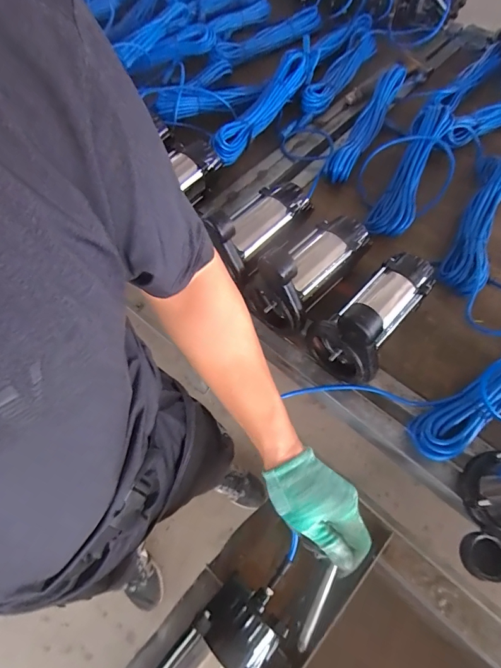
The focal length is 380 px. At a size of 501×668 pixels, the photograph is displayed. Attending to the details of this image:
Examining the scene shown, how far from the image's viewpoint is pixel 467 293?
0.672 metres

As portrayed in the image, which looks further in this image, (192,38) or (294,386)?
(192,38)

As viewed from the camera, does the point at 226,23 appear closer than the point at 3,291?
No

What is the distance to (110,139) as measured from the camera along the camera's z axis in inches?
8.94

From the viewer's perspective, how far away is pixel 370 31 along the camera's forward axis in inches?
38.63

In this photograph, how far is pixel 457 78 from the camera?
923 millimetres

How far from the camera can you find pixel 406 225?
0.726 meters

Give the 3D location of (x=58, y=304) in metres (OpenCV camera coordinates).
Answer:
(-0.114, -0.018, 0.226)

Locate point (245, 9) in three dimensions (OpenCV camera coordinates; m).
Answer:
(-0.016, -0.969, 1.139)

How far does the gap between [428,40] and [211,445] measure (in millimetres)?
1222

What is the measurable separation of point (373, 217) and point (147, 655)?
78.2cm

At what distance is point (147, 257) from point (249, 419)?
0.205 metres

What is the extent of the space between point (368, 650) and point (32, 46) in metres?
0.899

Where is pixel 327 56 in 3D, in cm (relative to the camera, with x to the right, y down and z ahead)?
(20.6, -74.1, 101.8)

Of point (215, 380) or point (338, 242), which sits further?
point (338, 242)

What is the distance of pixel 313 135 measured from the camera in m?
0.911

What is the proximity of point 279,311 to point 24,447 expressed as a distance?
488 millimetres

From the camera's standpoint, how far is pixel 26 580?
326mm

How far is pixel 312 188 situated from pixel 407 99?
13.83 inches

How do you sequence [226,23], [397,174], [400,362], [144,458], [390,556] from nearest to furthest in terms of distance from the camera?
[144,458] → [390,556] → [400,362] → [397,174] → [226,23]

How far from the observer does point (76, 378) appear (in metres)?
0.248

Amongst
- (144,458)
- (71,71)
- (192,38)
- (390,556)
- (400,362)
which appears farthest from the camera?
(192,38)

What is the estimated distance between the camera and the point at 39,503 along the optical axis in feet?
0.956
